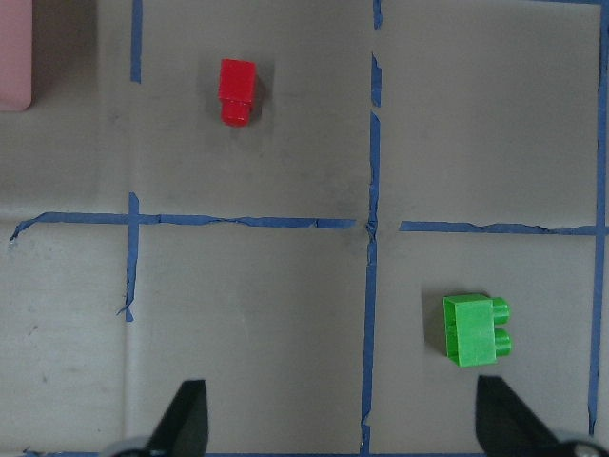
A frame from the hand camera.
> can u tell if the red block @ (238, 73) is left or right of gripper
left
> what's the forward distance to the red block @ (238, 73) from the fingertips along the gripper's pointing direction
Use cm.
approximately 26.7 cm
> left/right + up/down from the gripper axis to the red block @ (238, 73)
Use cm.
left: 7.5 cm, then up: 17.1 cm
